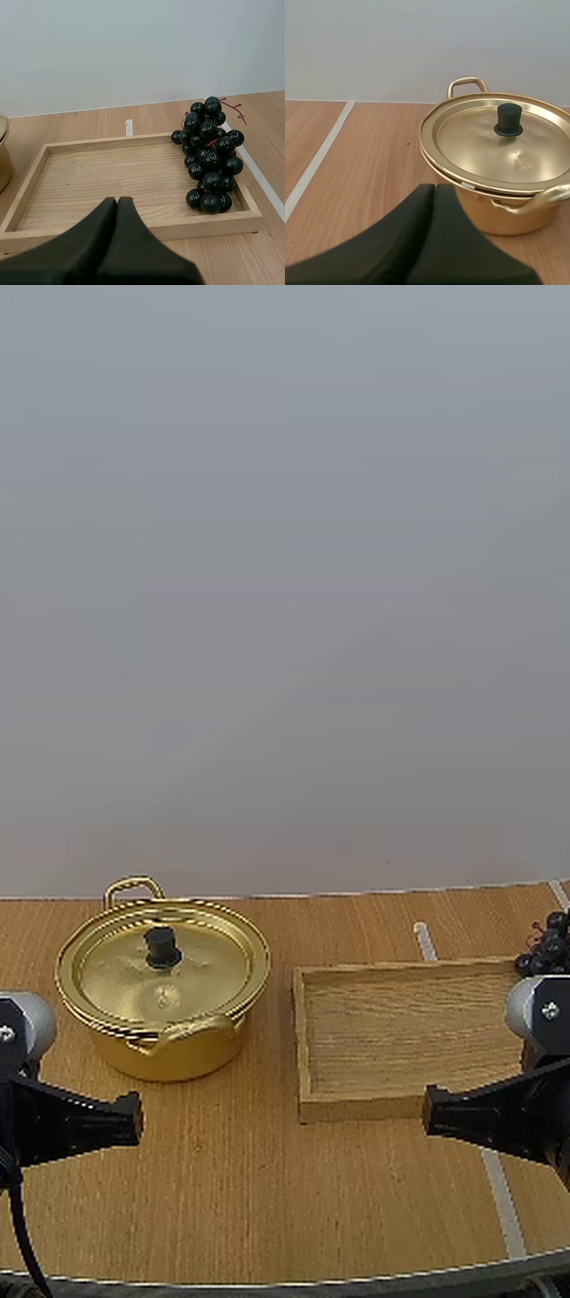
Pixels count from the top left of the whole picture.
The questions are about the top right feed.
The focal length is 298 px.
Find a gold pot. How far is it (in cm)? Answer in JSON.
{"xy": [512, 170], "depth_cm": 24.7}
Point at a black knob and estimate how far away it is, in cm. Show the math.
Pixel: (508, 118)
Opposite edges: (508, 102), (508, 137)
Apparent size = 137 − 102 = 35 px
Actual size ≈ 3.3 cm
Depth = focal length × actual size ÷ apparent size = 298 × 3.3 ÷ 35 = 28.1 cm
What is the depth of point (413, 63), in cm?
45.8
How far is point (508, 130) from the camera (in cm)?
28.1
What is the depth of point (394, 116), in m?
0.45
